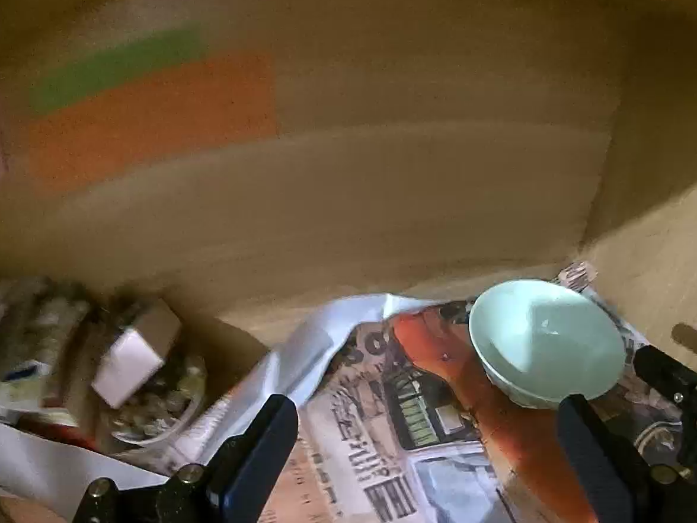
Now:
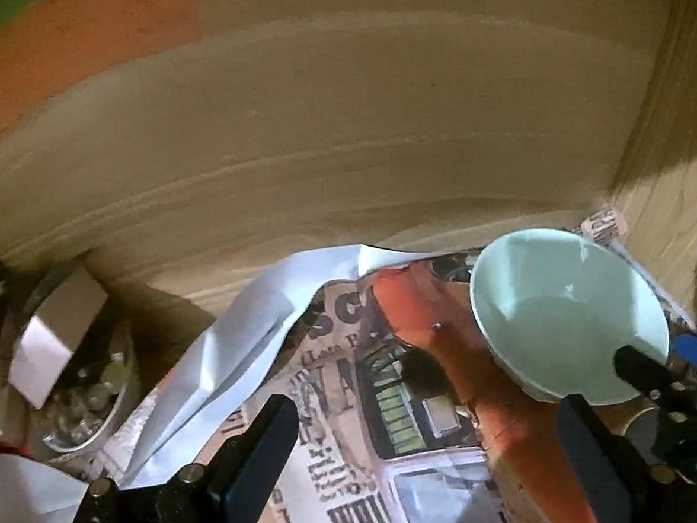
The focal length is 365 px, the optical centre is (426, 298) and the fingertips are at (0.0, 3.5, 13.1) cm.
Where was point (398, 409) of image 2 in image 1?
[417, 415]
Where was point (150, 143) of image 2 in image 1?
[232, 209]
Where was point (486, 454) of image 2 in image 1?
[485, 446]
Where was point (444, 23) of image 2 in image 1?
[453, 129]
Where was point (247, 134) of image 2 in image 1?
[307, 209]
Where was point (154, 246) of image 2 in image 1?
[225, 287]
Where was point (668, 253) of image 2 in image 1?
[629, 291]
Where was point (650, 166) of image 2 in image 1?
[610, 224]
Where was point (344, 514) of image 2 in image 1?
[376, 491]
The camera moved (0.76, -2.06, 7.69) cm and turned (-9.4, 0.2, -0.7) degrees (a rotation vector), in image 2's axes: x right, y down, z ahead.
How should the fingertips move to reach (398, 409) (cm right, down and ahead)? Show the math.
In image 1: (417, 415)
Lens distortion: small
Without the rotation = (417, 415) rotated by (9.4, -0.2, 0.7) degrees = (415, 352)
Disparity in y = 352 − 409 = -57 px
Pixels from centre = 352 − 298 = 54 px
Depth = (focal length × move down − pixels from centre × move ahead) / disparity = (365 × (-2.06) − 54 × 7.69) / (-57) = (-751.9 − 415.26) / (-57) = -1167.16 / (-57) = 20.5 cm
Right of the camera ≈ -1.6 cm
Down from the camera ≈ 6.5 cm
Offset = (right, down, depth) − fingertips = (-1.6, 6.5, 20.5) − (0.0, 3.5, 13.1) = (-1.6, 3.0, 7.4) cm
If I closed now, would that point be between the fingertips? no
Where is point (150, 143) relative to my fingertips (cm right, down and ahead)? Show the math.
In image 1: (232, 209)
Lens distortion: too large to triangulate
Depth by eye ≈ 13.4 cm
Right of the camera ≈ -14.2 cm
Down from the camera ≈ -7.9 cm
Offset = (right, down, depth) − fingertips = (-14.2, -7.9, 13.4) − (0.0, 3.5, 13.1) = (-14.2, -11.4, 0.3) cm
If I closed now, would that point be between the fingertips? no
